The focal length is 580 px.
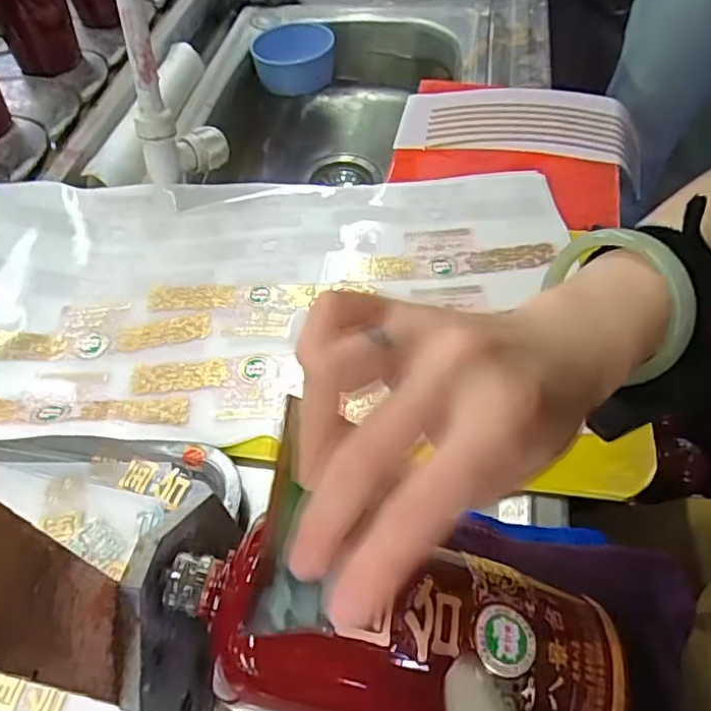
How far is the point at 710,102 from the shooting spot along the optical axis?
885mm

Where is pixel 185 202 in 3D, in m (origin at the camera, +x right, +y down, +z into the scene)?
(-0.162, -0.146, 0.550)

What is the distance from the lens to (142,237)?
529mm

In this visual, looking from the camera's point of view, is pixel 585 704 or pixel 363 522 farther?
pixel 585 704

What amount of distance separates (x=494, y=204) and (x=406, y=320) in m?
0.38

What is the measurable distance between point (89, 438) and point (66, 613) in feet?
0.69

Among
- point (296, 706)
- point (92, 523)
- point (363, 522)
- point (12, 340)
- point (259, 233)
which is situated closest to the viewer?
point (363, 522)

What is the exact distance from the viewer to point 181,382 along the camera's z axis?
0.44 m

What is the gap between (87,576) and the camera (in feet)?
0.69

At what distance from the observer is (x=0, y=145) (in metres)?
0.61

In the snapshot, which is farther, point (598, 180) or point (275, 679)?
point (598, 180)

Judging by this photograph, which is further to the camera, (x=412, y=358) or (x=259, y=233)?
(x=259, y=233)

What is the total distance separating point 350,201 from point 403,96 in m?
0.34

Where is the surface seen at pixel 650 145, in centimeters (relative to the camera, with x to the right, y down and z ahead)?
(46.4, -33.0, 92.3)

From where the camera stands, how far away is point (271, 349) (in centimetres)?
45.0

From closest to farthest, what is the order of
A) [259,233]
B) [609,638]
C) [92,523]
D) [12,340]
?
1. [609,638]
2. [92,523]
3. [12,340]
4. [259,233]

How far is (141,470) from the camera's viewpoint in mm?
395

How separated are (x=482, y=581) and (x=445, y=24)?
0.78m

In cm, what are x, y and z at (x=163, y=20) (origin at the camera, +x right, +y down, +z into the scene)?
(-26.4, -46.0, 79.3)

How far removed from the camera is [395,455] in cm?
17.8

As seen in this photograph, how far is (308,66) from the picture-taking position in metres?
0.77

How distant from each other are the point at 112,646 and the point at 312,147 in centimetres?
66.8

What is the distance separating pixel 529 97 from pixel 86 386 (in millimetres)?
542
